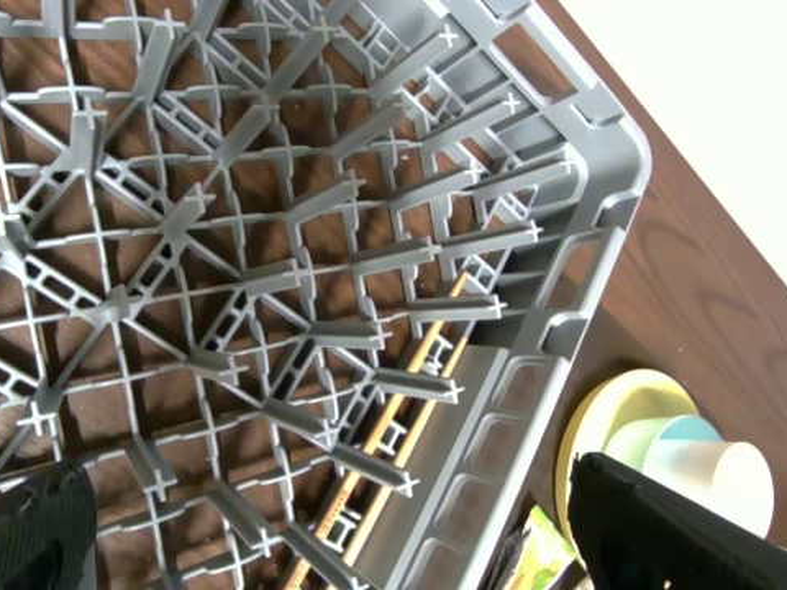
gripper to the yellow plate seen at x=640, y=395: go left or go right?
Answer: right
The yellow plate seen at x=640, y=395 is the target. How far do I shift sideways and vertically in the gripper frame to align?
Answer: 26.1 centimetres right, 19.5 centimetres down
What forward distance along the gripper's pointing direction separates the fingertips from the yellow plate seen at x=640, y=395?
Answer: about 28.7 centimetres
